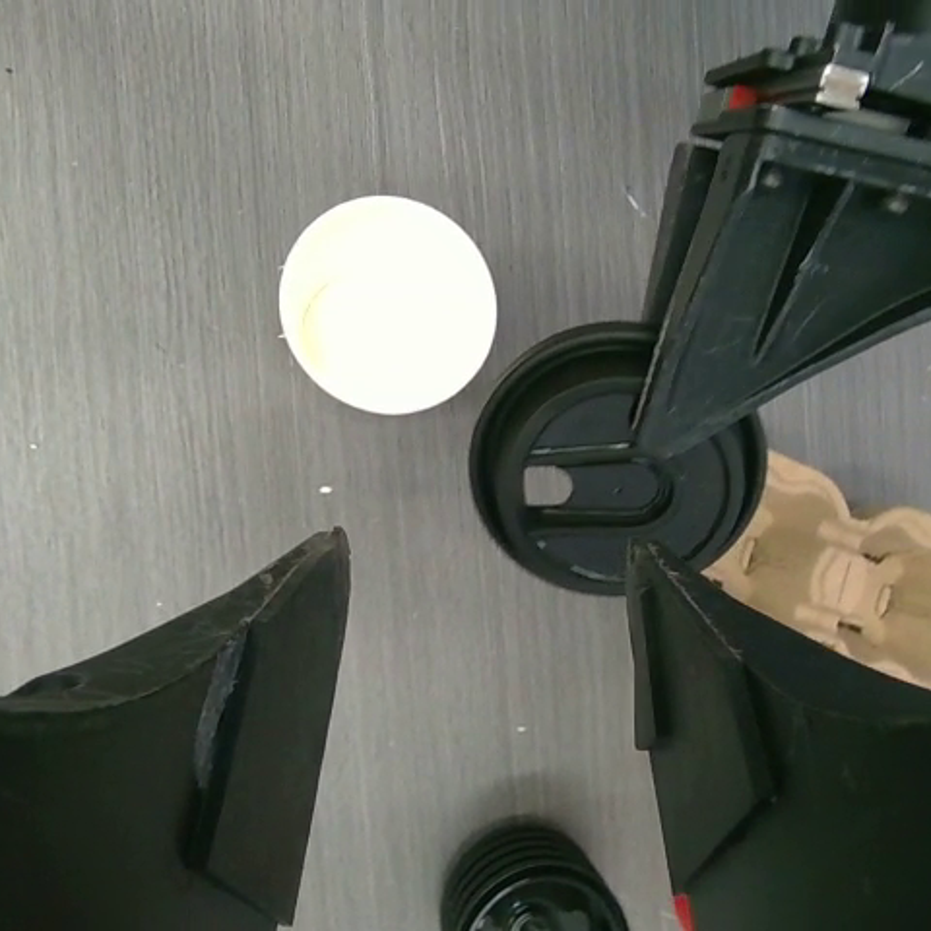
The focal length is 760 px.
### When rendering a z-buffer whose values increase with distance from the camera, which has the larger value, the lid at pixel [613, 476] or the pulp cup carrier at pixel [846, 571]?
the pulp cup carrier

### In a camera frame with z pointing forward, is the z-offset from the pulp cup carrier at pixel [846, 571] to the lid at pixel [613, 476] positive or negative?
negative

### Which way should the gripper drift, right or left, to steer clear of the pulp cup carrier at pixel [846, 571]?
left

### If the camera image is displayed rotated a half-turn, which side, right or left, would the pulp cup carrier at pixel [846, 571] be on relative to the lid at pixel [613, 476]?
left

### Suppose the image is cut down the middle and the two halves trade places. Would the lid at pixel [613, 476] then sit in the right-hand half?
no

